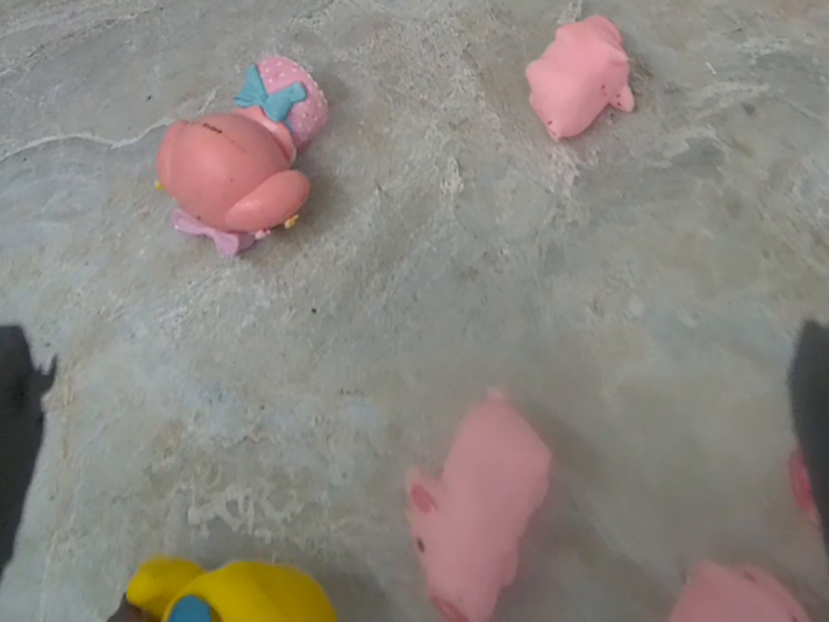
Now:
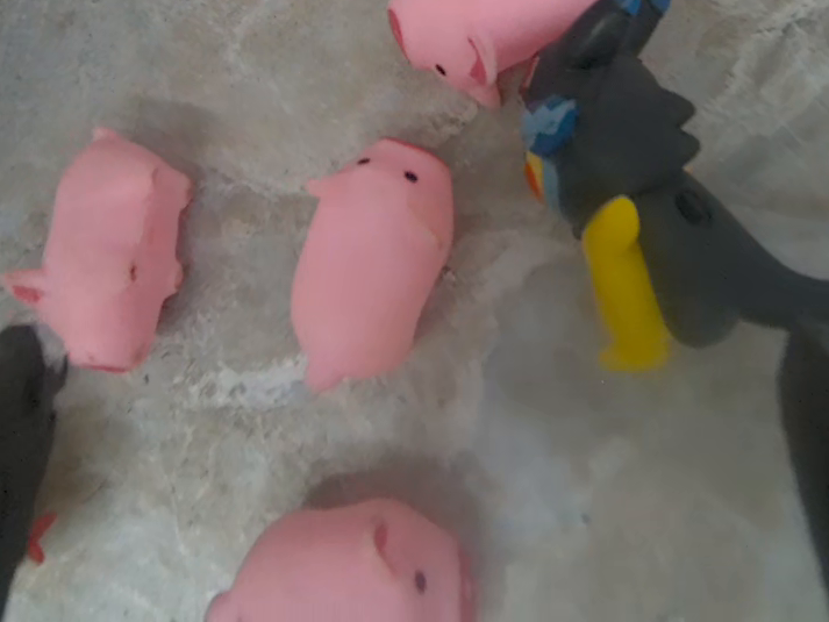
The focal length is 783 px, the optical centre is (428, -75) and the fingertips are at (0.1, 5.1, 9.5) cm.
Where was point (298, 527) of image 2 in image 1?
out of view
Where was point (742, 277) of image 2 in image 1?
out of view
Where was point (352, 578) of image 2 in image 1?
out of view
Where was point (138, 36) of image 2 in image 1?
[527, 325]
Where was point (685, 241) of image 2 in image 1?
out of view
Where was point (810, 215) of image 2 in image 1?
out of view
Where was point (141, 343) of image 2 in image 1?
[487, 616]
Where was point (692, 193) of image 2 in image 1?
out of view
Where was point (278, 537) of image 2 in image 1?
out of view
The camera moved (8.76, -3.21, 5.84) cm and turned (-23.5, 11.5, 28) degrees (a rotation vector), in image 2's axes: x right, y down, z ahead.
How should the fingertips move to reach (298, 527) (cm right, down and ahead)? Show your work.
Match in image 1: out of view, so can't triangulate
Estimated depth ≈ 15.6 cm
Right of the camera ≈ -2.6 cm
Down from the camera ≈ 11.2 cm
From the fingertips = (right, down, depth) - fingertips = (-2.6, 11.2, 15.6) - (0.1, 5.1, 9.5) = (-2.7, 6.1, 6.1) cm
Would the fingertips close on that exact spot? no
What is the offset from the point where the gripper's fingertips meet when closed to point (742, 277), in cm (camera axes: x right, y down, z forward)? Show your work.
Match in image 1: out of view, so can't triangulate
Estimated depth ≈ 14.2 cm
Right of the camera ≈ 5.7 cm
Down from the camera ≈ 6.0 cm
From the fingertips = (right, down, depth) - fingertips = (5.7, 6.0, 14.2) - (0.1, 5.1, 9.5) = (5.6, 0.9, 4.7) cm
Would the fingertips close on that exact spot? no
